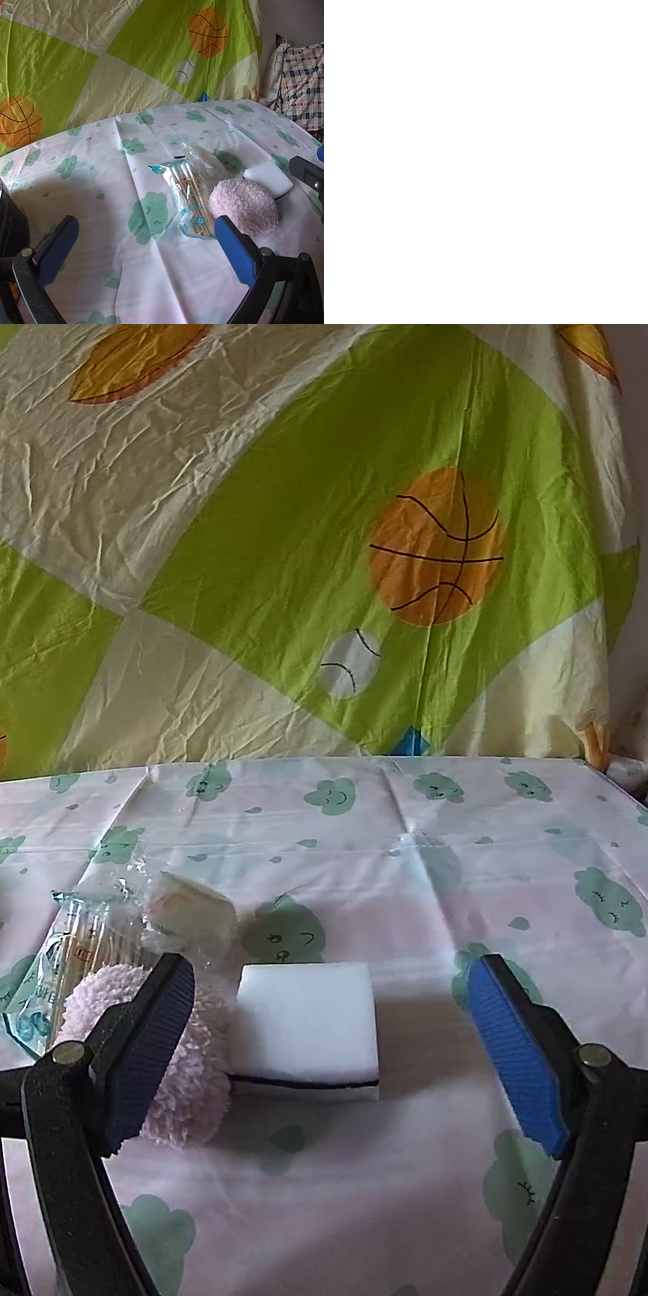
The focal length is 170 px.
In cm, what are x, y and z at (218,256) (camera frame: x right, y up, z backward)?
(5.9, -9.2, -13.7)

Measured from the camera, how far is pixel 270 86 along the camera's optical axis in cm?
48.1

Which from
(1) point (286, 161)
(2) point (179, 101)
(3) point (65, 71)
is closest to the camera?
(1) point (286, 161)

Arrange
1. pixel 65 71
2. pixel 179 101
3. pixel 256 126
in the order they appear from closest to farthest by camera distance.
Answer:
1. pixel 65 71
2. pixel 256 126
3. pixel 179 101

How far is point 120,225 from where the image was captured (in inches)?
6.72

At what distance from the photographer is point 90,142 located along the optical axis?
317mm

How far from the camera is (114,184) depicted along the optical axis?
221mm

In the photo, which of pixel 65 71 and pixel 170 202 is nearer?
pixel 170 202

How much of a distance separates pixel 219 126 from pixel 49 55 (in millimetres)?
396

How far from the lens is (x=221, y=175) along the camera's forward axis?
19.6cm

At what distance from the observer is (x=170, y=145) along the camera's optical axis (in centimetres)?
28.8

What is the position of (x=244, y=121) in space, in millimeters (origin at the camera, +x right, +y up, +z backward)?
(206, 101, -361)

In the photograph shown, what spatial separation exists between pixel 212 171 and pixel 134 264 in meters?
0.134

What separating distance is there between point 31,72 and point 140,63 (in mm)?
255

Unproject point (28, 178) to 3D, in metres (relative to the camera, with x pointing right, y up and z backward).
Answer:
(-0.254, -0.029, -0.238)

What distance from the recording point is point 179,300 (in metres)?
0.106

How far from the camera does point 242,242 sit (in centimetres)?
7.5

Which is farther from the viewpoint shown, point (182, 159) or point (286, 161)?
point (286, 161)

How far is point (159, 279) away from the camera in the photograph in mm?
123

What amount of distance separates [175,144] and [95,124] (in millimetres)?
217

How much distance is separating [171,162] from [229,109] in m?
0.324

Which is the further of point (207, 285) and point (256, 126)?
point (256, 126)

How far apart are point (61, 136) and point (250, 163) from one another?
411 millimetres
